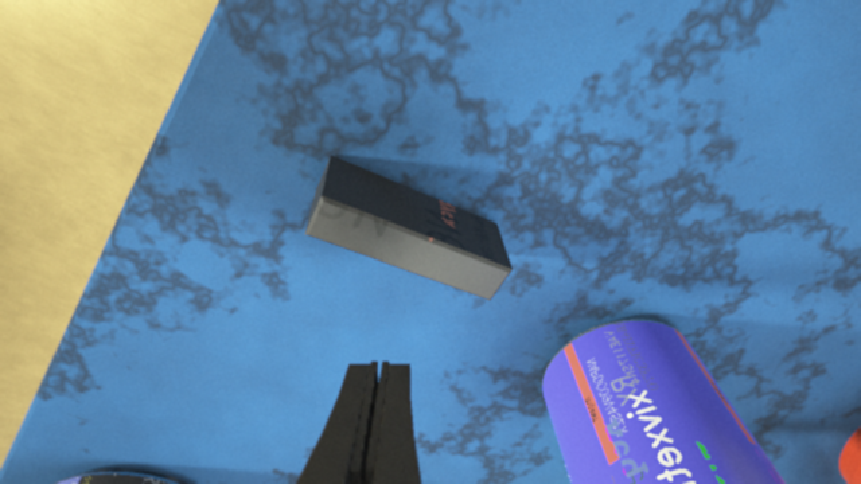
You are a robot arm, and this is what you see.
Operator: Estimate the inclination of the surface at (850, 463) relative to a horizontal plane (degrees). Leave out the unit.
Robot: 87
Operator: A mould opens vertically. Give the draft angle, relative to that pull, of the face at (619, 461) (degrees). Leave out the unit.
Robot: 0
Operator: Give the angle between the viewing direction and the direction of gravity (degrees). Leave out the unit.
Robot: 34
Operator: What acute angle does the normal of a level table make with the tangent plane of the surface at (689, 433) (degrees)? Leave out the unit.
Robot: 0
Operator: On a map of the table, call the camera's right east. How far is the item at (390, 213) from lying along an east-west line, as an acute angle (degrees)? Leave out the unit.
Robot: 27
